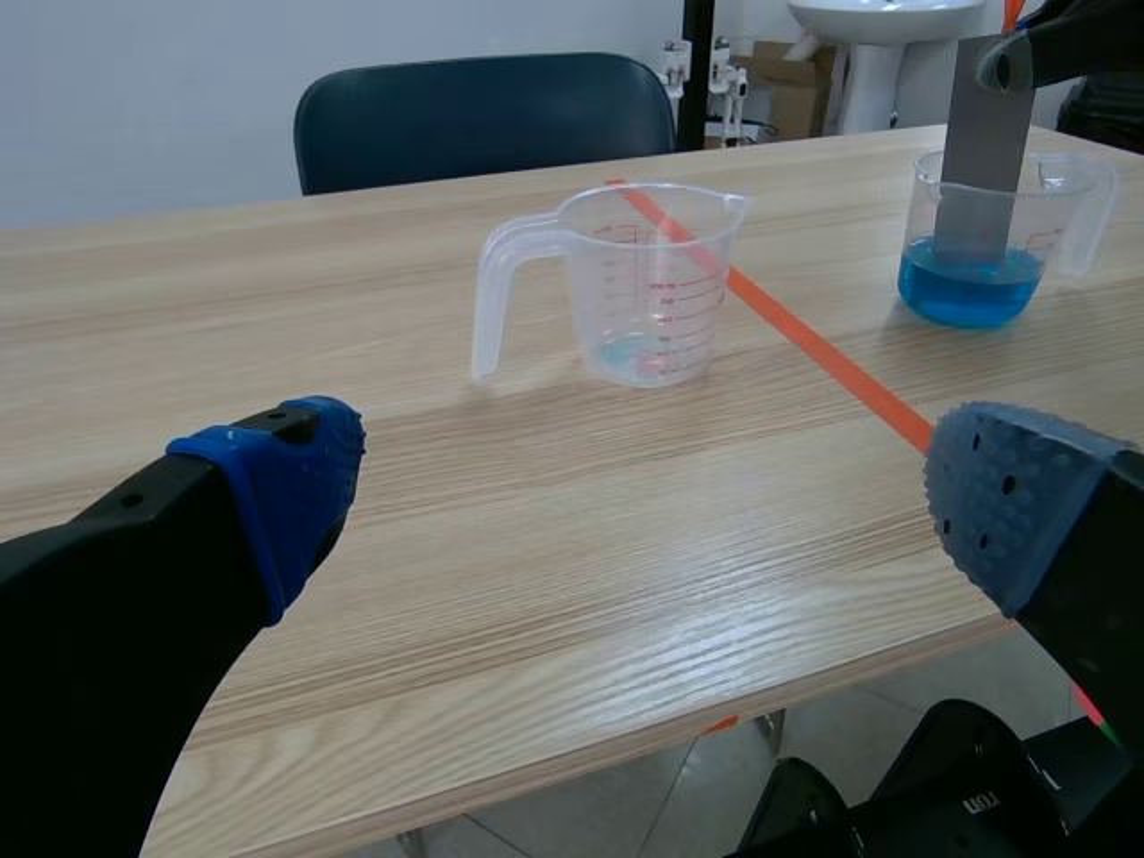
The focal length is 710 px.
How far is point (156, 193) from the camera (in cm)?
174.2
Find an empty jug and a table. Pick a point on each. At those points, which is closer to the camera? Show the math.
Empty jug: pixel (644, 288), depth ≈ 33.2 cm
Table: pixel (449, 592), depth ≈ 26.5 cm
Compare the depths: 26.5 < 33.2
Closer to the camera: table
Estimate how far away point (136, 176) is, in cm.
170.0
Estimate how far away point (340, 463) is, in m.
0.109
